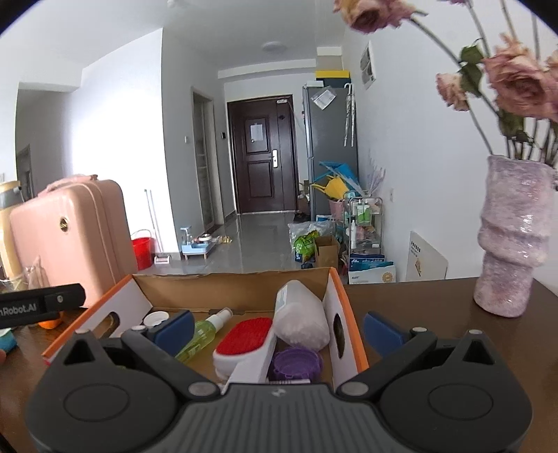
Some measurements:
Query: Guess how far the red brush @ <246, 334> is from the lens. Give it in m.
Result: 0.26 m
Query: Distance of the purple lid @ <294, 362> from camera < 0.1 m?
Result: No
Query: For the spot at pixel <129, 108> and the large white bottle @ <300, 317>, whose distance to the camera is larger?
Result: The spot at pixel <129, 108>
